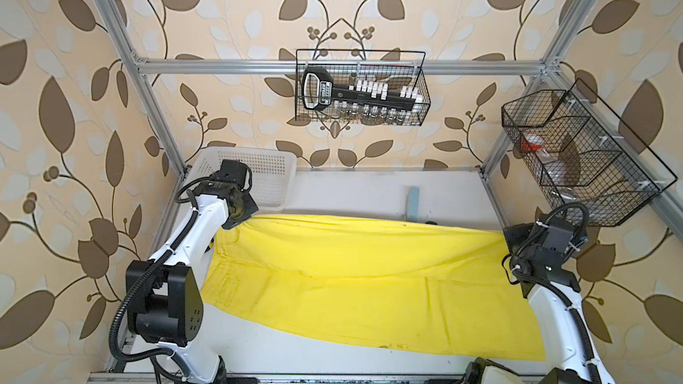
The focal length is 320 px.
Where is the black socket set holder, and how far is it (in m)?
(319, 89), 0.862 m
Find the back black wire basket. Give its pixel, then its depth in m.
(385, 86), 0.829 m
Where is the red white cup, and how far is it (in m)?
(533, 142), 0.823 m
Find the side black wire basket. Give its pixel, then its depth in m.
(591, 170), 0.746 m
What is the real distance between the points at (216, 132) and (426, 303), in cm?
87.8
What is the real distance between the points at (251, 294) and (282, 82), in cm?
64.1
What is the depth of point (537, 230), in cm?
62.5
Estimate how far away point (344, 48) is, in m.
0.90
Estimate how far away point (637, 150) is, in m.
0.68
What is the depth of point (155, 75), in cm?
97.9
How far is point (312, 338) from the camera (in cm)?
84.6
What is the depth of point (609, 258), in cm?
74.8
